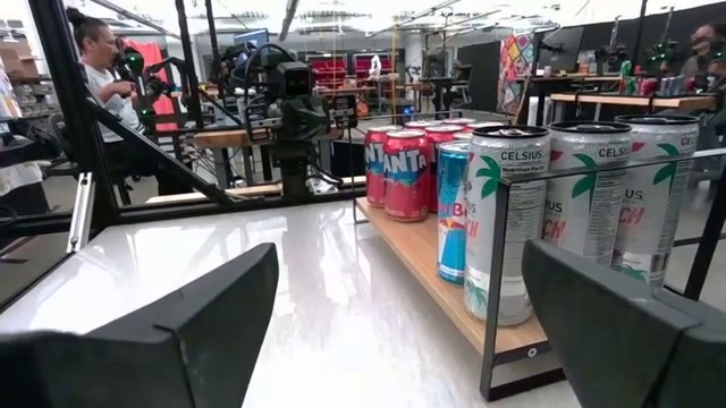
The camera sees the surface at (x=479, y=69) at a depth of 4697 millimeters.
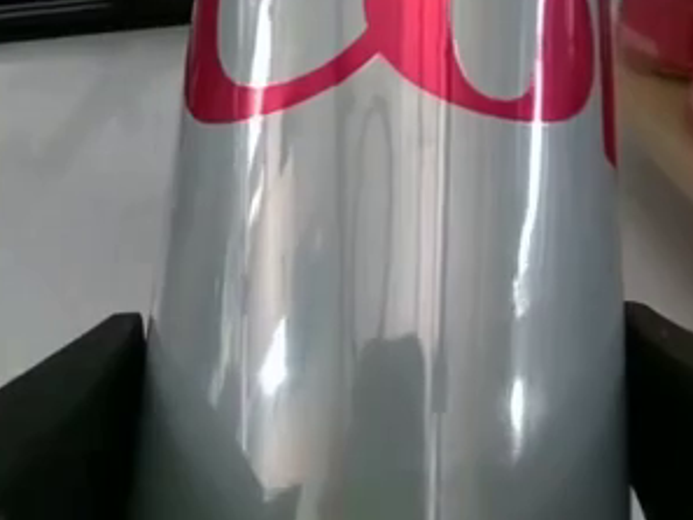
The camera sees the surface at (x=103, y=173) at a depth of 395 millimeters.
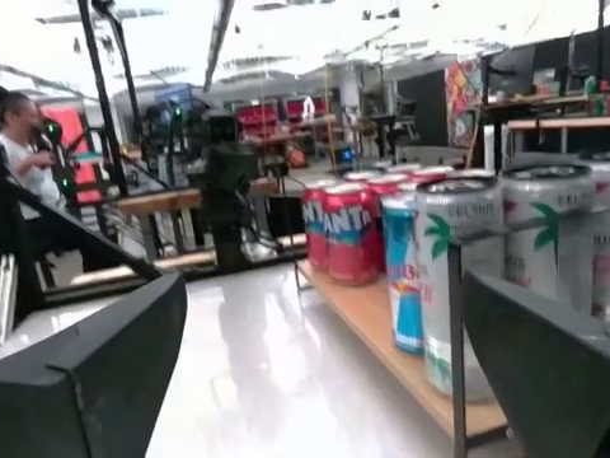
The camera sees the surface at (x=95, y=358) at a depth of 61 millimeters.
